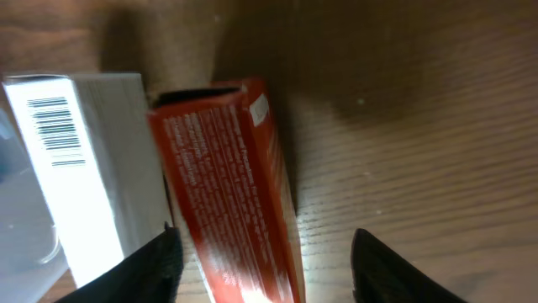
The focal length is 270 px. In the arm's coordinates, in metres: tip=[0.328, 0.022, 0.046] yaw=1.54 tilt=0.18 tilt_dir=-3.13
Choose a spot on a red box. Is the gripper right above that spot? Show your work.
Red box: pixel (212, 123)
Going straight down, the gripper lands at: (265, 250)
Offset right in the picture ~ -0.013 m
Offset up in the picture ~ 0.047 m
Picture right, in the arm's axes = (cos(yaw), sin(yaw)) = (cos(1.54), sin(1.54)) = (0.031, 1.000)
Picture up, in the arm's axes = (-sin(yaw), cos(yaw)) = (-1.000, 0.031)
Move = offset right * picture right + offset up * picture up = -0.013 * (0.031, 1.000) + 0.047 * (-1.000, 0.031) = (-0.047, -0.012) m
Target = tip + move = (0.328, 0.022) + (-0.047, -0.012) = (0.281, 0.010) m
Length of the move = sqrt((-0.047)**2 + (-0.012)**2) = 0.049 m
Lined up (within 0.02 m)? 0.049 >= 0.02, so no
